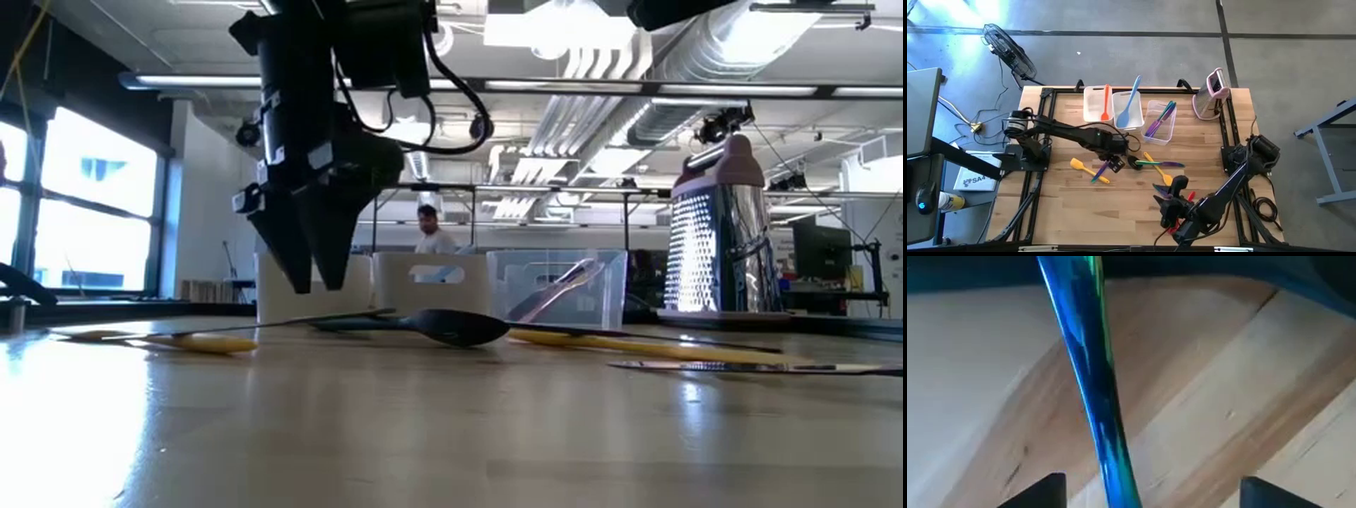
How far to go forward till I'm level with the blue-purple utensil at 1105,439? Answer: Approximately 0.021 metres.
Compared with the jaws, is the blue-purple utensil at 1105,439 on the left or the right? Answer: Left.
